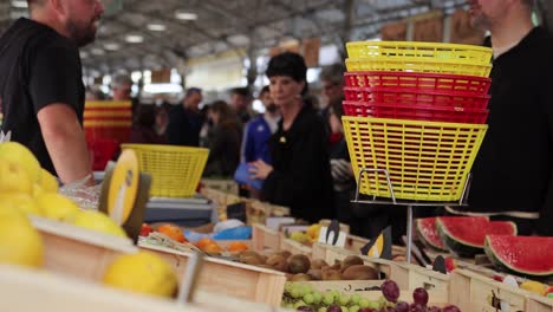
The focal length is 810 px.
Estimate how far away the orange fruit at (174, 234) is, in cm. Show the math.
Endpoints: (158, 226), (187, 240)
Physical size ≈ 13.7 cm
Size in the image = sqrt((187 - 158)^2 + (240 - 226)^2) = 32 px
Distance = focal length * physical size / size in the image = 810 * 13.7 / 32 = 346.8 cm
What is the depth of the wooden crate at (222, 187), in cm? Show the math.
Endpoints: (201, 180), (238, 188)
Physical size ≈ 35.2 cm
Size in the image = sqrt((238 - 201)^2 + (188 - 180)^2) = 38 px
Distance = focal length * physical size / size in the image = 810 * 35.2 / 38 = 750.3 cm
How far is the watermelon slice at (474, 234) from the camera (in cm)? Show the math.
Endpoints: (437, 231), (517, 231)
Physical size ≈ 31.8 cm
Size in the image = 517 - 437 = 80 px
Distance = focal length * physical size / size in the image = 810 * 31.8 / 80 = 322.0 cm
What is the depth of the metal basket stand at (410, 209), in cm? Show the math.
Endpoints: (351, 201), (463, 201)
Physical size ≈ 29.4 cm
Size in the image = 463 - 351 = 112 px
Distance = focal length * physical size / size in the image = 810 * 29.4 / 112 = 212.6 cm
